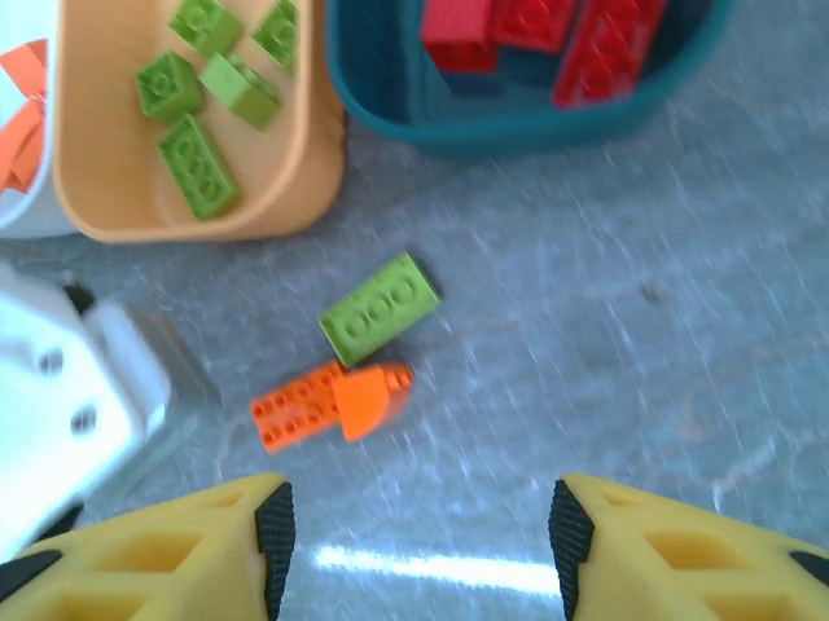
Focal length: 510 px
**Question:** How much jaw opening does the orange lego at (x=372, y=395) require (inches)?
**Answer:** Approximately 1.5in.

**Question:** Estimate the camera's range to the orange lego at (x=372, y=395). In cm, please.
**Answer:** Approximately 24.9cm.

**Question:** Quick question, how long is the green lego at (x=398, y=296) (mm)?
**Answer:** Approximately 64mm.

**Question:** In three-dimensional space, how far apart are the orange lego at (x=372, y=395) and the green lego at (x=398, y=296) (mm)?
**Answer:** Approximately 55mm.

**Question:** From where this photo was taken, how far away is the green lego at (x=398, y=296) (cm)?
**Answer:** Approximately 27.1cm.

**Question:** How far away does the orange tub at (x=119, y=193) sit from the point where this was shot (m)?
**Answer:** Approximately 0.301m.

